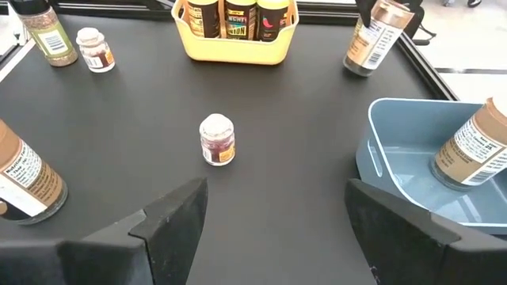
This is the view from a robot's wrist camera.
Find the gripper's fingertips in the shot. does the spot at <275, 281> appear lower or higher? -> lower
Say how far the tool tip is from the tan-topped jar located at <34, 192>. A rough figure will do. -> 252 millimetres
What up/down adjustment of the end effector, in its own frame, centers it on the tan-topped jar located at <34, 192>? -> down 71 millimetres
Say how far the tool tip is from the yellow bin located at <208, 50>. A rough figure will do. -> 376 millimetres
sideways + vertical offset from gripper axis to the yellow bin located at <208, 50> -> left 89 millimetres, then up 51 millimetres
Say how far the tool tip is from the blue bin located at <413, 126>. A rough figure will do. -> 293 millimetres
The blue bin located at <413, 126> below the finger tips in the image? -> no
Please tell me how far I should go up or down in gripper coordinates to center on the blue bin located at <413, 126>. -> down 39 millimetres
